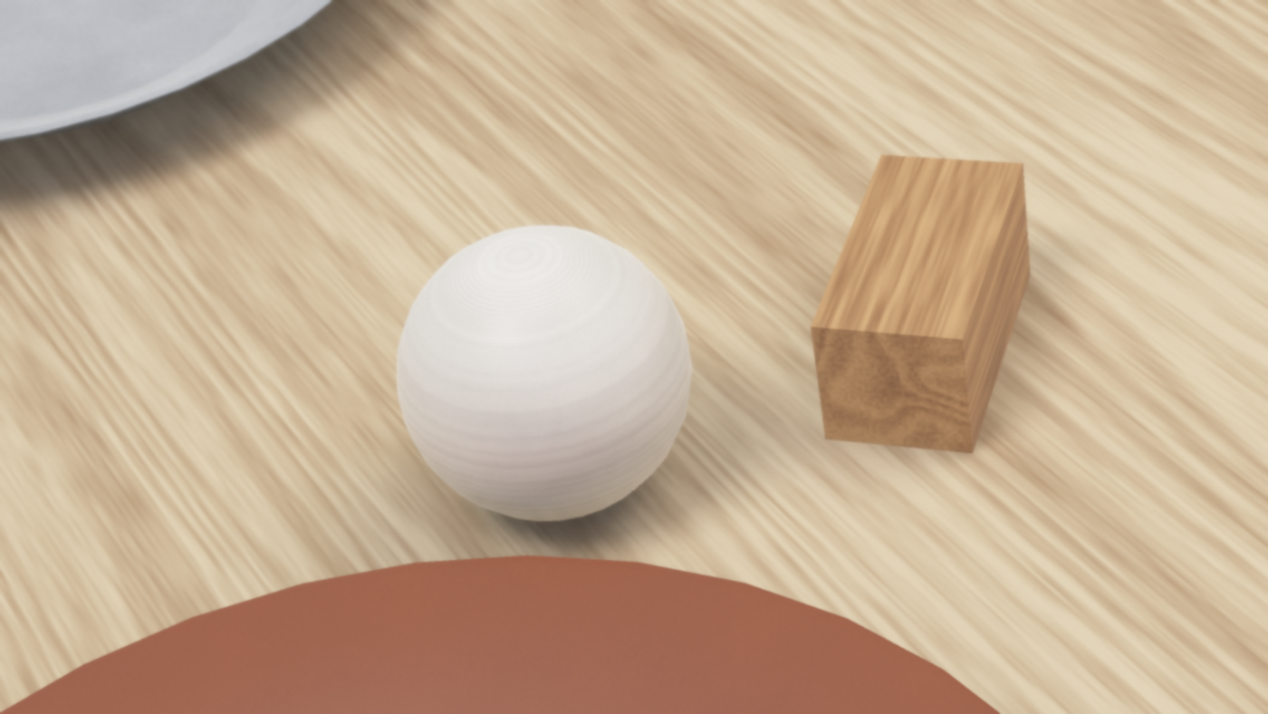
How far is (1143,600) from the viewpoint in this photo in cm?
46.9

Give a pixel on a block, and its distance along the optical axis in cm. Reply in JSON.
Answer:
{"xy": [923, 303], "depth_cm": 49.8}

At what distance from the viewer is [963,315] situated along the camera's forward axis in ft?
1.619

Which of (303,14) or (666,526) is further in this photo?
(303,14)

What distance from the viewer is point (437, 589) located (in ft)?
1.552

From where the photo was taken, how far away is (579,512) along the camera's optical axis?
491 millimetres

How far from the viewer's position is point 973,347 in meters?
0.498

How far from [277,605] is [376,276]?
122 millimetres

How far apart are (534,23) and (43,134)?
0.123 metres

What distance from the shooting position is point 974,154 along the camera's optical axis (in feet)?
1.910

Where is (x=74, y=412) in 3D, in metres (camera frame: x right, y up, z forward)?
(-0.118, -0.012, 0.557)

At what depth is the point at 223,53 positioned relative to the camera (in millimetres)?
646

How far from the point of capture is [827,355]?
0.501 m

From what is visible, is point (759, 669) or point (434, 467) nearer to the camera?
point (759, 669)

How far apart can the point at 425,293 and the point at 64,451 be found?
0.337 ft

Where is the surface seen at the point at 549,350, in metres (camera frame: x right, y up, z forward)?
(-0.015, 0.001, 0.471)

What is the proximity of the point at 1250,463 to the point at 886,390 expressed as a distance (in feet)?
0.226
